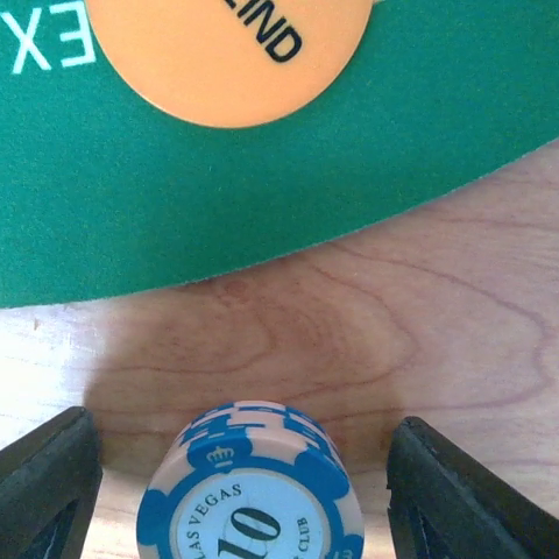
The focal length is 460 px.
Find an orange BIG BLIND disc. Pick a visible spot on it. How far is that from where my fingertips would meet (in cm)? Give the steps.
Where the fingertips would meet: at (247, 440), depth ~ 9.5 cm
Orange BIG BLIND disc: at (220, 63), depth ~ 7.8 cm
Forward = object depth - fingertip depth = 7.8 - 9.5 = -1.7 cm
Right of the fingertips ~ -0.5 cm
Down from the fingertips ~ -7.1 cm
Total distance = sqrt(forward**2 + right**2 + down**2) = sqrt((-1.7)**2 + (-0.5)**2 + (-7.1)**2) = 7.3 cm
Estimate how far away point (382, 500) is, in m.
0.100
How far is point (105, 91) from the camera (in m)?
0.082
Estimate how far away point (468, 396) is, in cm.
9.5
